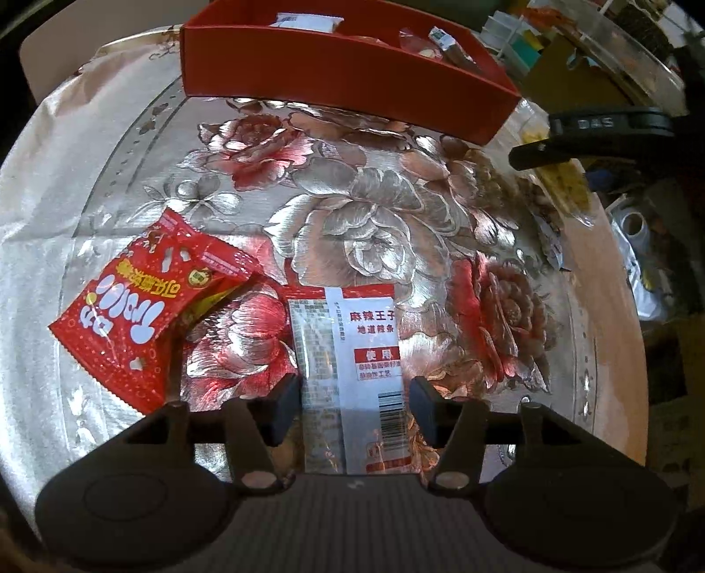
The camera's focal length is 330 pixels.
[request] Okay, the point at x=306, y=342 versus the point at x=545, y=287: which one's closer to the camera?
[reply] the point at x=306, y=342
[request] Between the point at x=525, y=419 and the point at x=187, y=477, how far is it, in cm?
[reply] 8.9 cm
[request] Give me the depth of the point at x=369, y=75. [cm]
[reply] 21.1 cm
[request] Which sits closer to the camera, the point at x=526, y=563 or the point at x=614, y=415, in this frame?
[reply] the point at x=526, y=563
